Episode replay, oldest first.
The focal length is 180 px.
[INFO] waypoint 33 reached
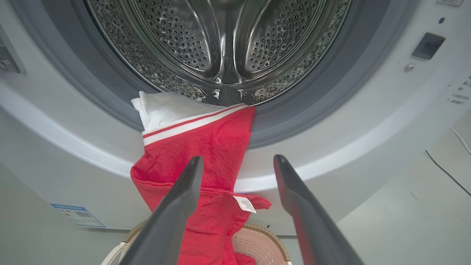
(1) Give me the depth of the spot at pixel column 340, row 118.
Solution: 18.5 cm.
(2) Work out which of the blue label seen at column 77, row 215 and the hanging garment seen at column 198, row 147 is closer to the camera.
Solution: The hanging garment.
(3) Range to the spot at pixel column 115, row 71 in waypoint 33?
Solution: 19.9 cm.
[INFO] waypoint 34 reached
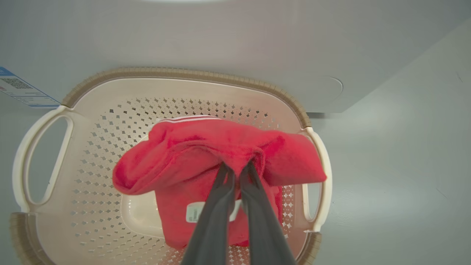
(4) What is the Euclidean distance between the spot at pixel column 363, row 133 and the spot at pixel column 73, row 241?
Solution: 49.2 cm.
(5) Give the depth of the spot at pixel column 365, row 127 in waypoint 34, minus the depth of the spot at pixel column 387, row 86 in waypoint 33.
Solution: 21.0 cm.
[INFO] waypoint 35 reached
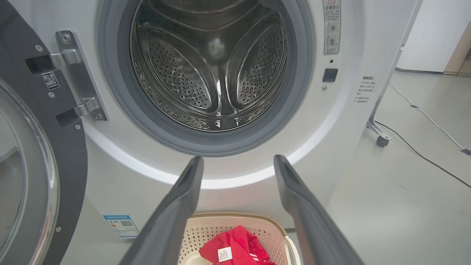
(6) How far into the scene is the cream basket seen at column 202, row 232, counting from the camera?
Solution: 40.2 cm.
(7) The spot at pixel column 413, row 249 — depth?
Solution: 53.9 cm.
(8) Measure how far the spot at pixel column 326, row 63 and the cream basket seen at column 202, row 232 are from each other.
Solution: 40.7 cm.
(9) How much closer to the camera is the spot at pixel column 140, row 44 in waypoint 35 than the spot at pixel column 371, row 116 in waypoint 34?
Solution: 11.4 cm.
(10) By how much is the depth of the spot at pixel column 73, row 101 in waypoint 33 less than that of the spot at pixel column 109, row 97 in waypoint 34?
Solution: 3.5 cm.
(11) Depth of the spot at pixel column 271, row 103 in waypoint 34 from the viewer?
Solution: 17.2 cm.
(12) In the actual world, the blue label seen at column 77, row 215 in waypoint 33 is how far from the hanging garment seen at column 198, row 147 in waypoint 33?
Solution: 31.5 cm.
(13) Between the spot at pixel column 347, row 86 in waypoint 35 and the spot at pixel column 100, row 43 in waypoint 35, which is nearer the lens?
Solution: The spot at pixel column 100, row 43 in waypoint 35.
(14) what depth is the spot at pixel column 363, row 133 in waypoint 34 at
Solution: 37.0 cm.
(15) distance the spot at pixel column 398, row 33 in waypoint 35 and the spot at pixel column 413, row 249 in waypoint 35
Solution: 66.9 cm.
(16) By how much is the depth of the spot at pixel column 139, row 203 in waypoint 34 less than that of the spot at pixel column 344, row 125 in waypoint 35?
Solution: 5.5 cm.
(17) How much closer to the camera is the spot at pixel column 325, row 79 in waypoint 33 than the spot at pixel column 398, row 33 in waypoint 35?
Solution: 5.7 cm.
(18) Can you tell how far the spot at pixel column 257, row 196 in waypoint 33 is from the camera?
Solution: 22.8 cm.
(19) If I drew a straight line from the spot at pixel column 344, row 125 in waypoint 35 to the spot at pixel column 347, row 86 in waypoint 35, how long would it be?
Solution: 6.6 cm.
